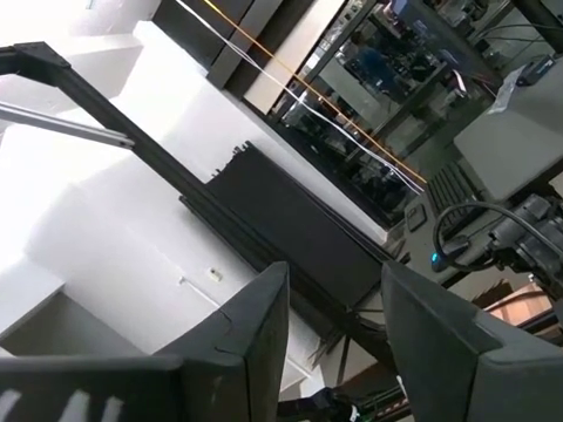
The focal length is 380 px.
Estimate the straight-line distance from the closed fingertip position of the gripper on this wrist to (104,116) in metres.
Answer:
0.726

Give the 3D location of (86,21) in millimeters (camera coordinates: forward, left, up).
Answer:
(3279, 1645, 1601)

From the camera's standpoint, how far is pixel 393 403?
35.25 inches

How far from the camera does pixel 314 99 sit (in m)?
3.850

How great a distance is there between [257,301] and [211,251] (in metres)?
3.460

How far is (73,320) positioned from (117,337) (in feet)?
1.371

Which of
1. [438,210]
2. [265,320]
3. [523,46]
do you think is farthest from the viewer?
[523,46]

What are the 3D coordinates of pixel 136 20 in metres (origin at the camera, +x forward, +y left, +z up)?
(3.716, 1.389, 1.835)

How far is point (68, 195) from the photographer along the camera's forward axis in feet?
10.436

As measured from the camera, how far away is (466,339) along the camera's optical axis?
0.061 meters

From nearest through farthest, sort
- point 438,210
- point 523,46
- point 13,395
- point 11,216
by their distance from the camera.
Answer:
point 13,395
point 438,210
point 523,46
point 11,216

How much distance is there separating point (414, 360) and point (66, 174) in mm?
3505

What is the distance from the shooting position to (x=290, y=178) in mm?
3672

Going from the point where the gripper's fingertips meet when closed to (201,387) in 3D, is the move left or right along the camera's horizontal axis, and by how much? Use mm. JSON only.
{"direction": "left", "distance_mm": 25}

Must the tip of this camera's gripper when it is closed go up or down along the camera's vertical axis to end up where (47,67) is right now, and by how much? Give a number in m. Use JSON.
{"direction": "up", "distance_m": 0.274}

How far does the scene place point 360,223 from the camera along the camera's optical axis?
3.828 meters

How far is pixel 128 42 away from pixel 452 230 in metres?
3.627

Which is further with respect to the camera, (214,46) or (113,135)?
(214,46)

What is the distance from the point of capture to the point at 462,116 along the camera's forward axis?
348.2 centimetres

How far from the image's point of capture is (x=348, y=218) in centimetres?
383.1

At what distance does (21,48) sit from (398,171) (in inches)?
137.44

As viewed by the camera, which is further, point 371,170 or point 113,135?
point 371,170

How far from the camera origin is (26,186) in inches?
128.65

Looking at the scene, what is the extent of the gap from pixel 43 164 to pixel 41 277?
3.433 feet

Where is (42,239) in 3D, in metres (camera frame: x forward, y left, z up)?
(3.437, 2.092, -0.253)

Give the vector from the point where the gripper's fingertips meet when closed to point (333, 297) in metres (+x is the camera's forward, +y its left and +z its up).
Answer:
(0.665, -0.091, -0.158)

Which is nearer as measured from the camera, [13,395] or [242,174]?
[13,395]
